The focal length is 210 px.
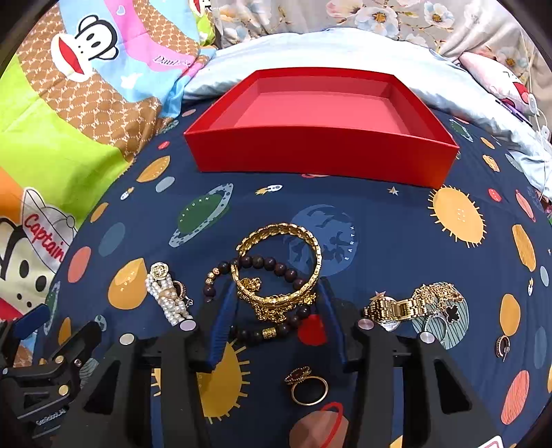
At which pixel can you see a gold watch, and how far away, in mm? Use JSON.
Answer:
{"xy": [393, 308], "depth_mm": 103}

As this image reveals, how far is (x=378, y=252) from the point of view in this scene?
133 millimetres

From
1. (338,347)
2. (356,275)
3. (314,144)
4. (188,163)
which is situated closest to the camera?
(338,347)

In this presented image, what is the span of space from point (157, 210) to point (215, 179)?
65 millimetres

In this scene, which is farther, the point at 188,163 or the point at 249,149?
the point at 188,163

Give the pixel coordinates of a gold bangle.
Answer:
[313, 243]

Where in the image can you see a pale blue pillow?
(345, 48)

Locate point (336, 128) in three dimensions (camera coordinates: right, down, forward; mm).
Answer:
(43, -75, 138)

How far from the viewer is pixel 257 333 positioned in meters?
0.112

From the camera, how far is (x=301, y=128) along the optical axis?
145 mm

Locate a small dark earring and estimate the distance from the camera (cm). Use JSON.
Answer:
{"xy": [179, 287], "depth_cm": 13.5}

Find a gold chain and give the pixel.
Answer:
(272, 306)

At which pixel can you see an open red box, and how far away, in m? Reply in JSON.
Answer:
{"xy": [320, 151], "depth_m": 0.159}

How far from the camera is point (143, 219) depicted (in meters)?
0.181

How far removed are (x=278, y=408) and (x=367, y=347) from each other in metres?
0.068

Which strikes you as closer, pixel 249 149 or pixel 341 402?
pixel 341 402

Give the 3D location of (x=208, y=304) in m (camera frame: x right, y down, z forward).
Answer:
(-0.032, 0.034, 0.093)

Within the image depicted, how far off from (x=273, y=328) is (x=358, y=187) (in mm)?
127

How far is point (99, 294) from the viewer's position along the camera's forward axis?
0.450 feet

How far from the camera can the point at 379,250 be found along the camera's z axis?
0.134 m

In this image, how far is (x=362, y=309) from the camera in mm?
114

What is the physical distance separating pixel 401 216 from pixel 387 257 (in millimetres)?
40

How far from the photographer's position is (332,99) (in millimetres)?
280
